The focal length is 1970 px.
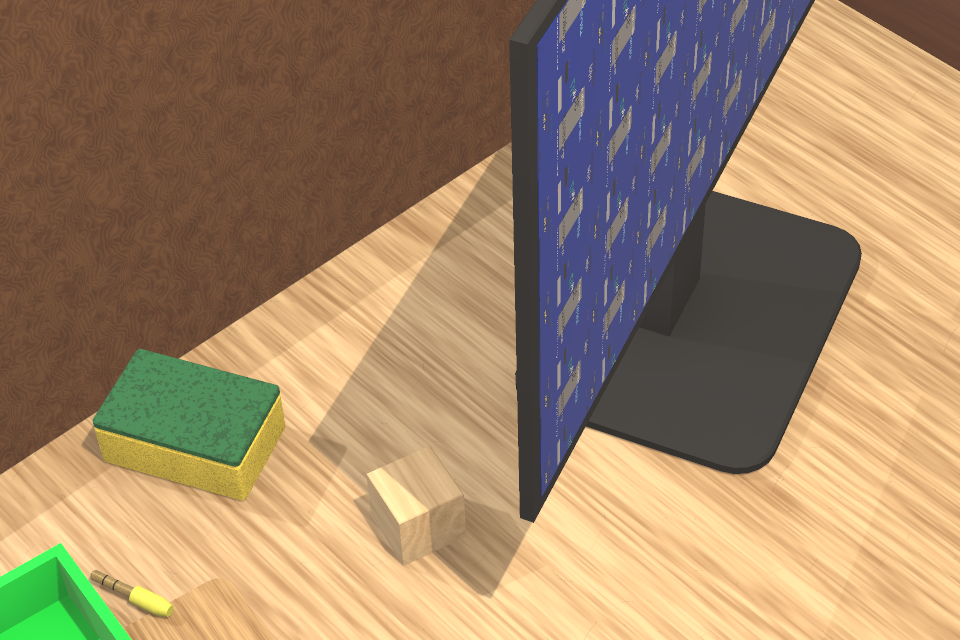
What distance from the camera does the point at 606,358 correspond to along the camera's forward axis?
3.510 ft

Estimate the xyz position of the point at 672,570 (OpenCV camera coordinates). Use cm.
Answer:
(11.2, 14.5, 114.2)

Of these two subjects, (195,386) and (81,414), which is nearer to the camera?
(195,386)

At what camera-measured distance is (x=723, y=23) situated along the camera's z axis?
109.0 cm

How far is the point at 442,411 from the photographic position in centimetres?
122.7

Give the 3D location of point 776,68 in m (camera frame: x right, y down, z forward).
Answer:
(0.190, -0.161, 1.263)

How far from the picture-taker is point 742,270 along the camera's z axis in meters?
1.29

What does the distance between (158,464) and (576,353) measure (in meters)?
0.31

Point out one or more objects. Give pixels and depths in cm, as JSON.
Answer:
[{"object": "monitor", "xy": [633, 214], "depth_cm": 103.1}, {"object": "sponge", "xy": [190, 423], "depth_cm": 117.5}]

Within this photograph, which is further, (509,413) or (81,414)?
(81,414)

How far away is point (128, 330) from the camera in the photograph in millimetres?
1625

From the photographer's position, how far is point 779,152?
4.514 ft

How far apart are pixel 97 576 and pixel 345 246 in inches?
26.57

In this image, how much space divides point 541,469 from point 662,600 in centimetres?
16.1

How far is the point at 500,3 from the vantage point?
1.73 metres

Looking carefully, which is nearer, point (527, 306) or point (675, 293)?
point (527, 306)

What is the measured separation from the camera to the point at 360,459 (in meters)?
1.20

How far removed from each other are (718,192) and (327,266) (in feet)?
0.88
